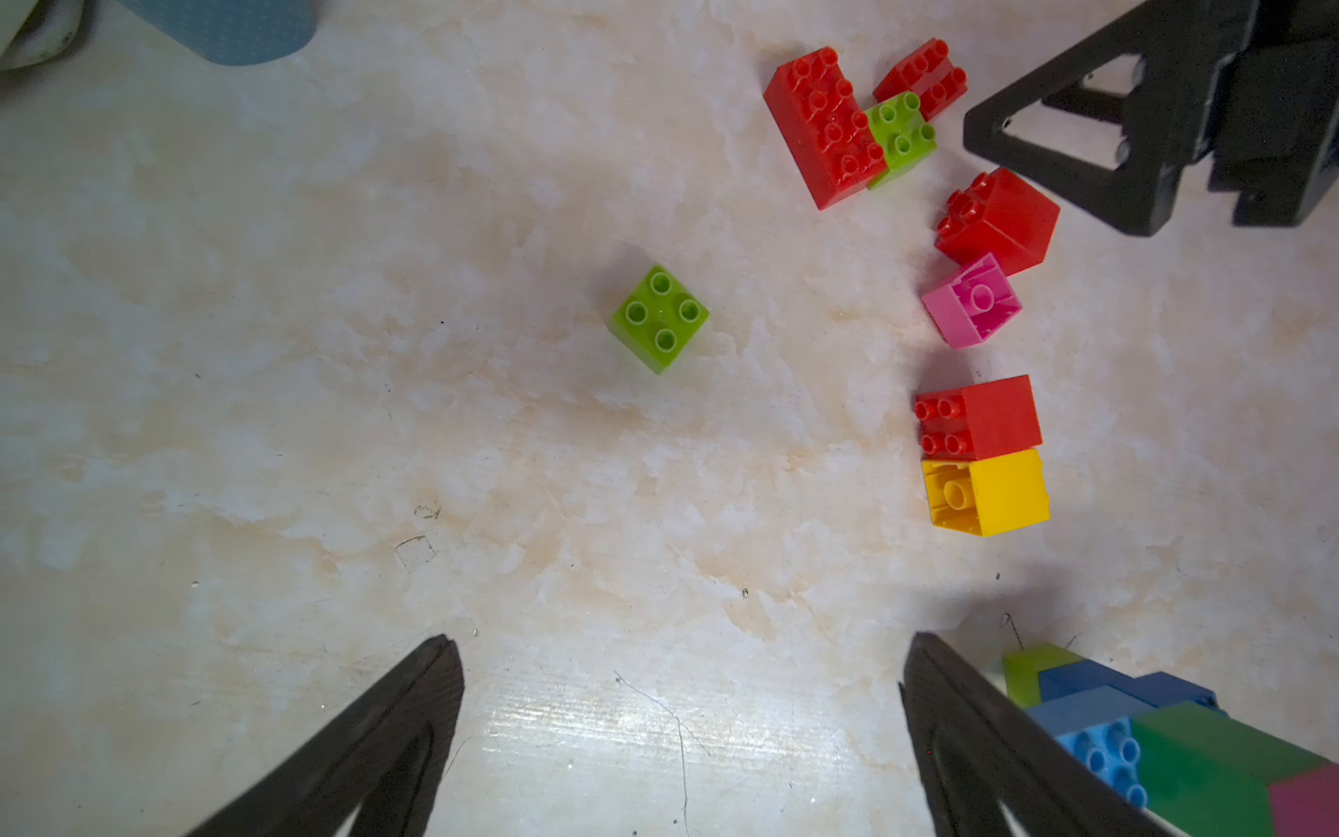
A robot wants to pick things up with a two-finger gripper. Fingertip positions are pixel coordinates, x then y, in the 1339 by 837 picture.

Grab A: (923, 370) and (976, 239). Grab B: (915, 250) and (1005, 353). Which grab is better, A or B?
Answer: B

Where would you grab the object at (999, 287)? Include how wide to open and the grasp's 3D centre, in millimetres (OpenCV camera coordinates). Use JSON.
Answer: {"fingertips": [[930, 262], [985, 349]], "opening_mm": 52, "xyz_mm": [149, -47, 246]}

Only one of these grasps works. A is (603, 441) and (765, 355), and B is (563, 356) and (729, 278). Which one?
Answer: B

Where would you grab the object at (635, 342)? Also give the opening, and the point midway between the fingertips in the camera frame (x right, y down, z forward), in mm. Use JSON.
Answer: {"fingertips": [[611, 283], [699, 366]], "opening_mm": 53, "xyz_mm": [-8, -32, 212]}

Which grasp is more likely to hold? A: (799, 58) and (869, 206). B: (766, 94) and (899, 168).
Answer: A

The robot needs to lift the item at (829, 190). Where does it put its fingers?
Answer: [[861, 97], [903, 199]]

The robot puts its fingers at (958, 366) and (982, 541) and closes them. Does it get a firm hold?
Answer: Yes

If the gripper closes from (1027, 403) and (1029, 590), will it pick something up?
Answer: No

